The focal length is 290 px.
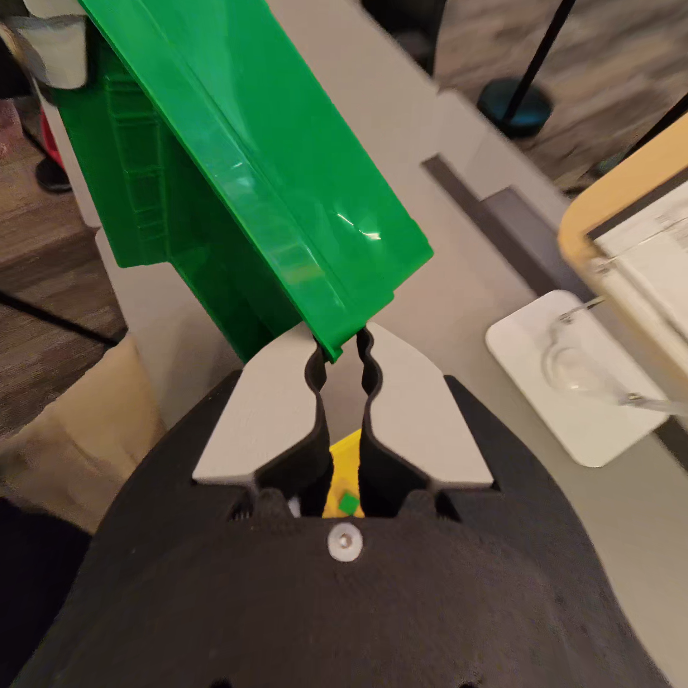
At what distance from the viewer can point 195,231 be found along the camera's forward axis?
275 millimetres

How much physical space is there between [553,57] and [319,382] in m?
2.71

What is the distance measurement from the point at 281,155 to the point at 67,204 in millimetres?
1861

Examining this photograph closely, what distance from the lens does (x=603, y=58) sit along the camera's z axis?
5.710ft

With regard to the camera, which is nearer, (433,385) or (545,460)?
(433,385)

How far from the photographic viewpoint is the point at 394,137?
572 mm

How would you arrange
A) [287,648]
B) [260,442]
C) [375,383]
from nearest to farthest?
[287,648] < [260,442] < [375,383]

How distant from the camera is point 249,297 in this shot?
29.3 centimetres

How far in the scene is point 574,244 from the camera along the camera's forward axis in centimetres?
29.7

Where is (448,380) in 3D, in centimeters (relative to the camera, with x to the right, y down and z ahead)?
(3.3, 1.1, 9.1)

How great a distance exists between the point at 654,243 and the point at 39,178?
83.25 inches

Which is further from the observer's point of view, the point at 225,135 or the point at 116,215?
the point at 116,215

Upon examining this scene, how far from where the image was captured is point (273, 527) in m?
0.05

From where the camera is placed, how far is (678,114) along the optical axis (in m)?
1.26

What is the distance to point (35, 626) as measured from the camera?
252 mm

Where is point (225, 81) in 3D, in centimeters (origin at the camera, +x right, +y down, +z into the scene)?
(-4.6, -10.3, 11.3)

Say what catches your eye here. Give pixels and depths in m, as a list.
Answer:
- green box (260, 167): 0.112 m
- yellow box (344, 461): 0.377 m

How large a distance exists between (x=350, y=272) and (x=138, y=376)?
441 mm
